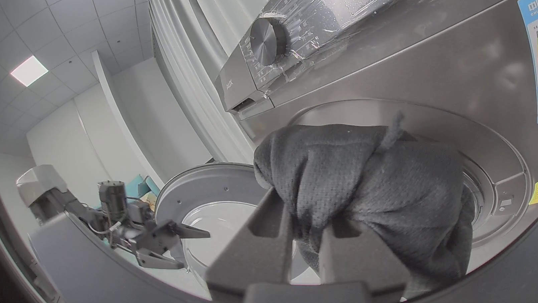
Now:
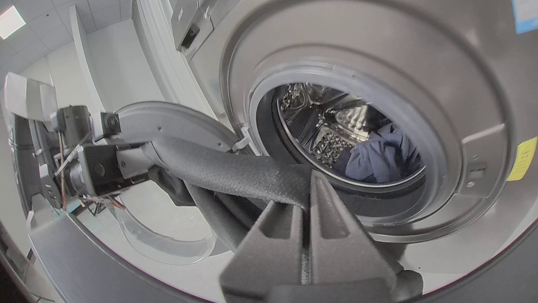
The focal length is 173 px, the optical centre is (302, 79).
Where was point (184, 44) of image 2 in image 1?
[235, 109]
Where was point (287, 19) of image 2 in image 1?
[353, 110]
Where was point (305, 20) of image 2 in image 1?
[370, 113]
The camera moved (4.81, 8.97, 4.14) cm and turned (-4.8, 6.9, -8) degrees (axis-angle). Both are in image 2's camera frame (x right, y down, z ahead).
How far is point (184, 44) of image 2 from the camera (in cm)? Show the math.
In image 1: (235, 109)
Lens distortion: too large to triangulate
Depth: about 33.6 cm
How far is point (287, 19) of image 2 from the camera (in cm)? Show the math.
In image 1: (353, 110)
Lens distortion: small
Corrected for the turn = (353, 110) rotated by (4.8, -6.9, 8) degrees = (327, 100)
Parallax in y = 100 - 19 = 81 px
Pixels from centre = 100 - 79 = 21 px
Depth = (focal length * move down - pixels from centre * move ahead) / parallax = (173 * 8.97 - 21 * 4.14) / 81 = (1551.81 - 86.94) / 81 = 1464.87 / 81 = 18.1 cm
